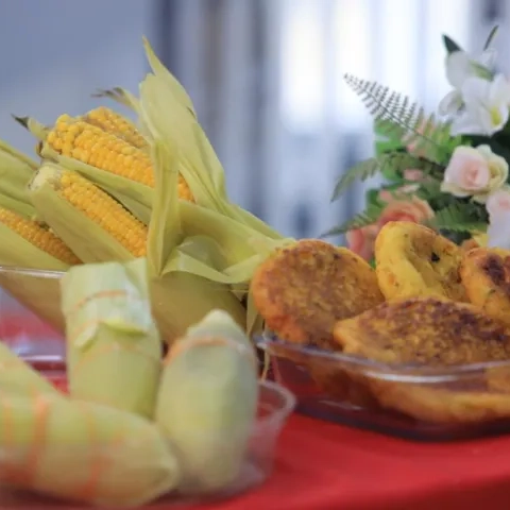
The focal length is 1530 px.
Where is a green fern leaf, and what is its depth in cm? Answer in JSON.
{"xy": [405, 116], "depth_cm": 123.4}
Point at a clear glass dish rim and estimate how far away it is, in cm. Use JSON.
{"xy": [0, 453], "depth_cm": 64.9}
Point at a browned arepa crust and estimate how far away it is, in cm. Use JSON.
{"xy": [446, 349], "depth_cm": 80.3}
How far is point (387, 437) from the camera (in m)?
0.795
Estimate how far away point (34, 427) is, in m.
0.652
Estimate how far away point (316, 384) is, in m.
0.823
